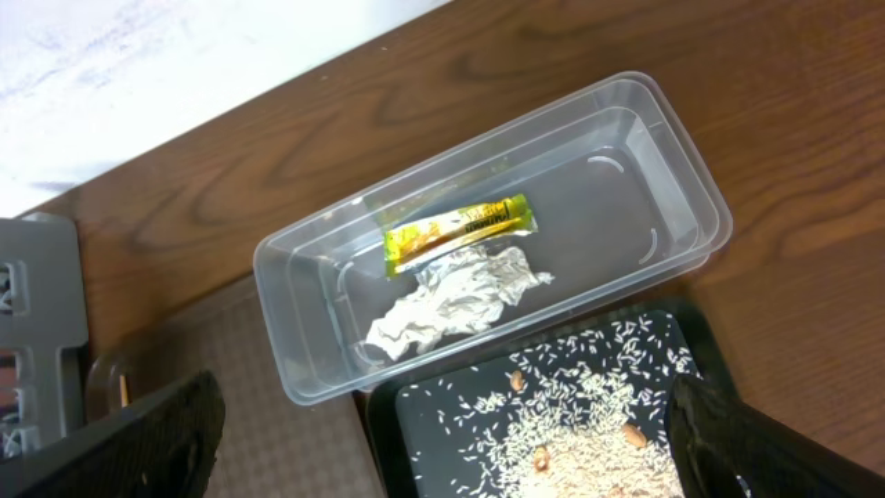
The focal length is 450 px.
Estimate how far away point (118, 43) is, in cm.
39.7
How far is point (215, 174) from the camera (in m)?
0.508
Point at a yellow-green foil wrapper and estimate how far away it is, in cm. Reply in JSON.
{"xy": [429, 237], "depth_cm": 39.4}
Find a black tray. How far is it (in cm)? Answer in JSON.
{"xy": [452, 372], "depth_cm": 39.5}
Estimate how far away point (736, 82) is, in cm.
37.8
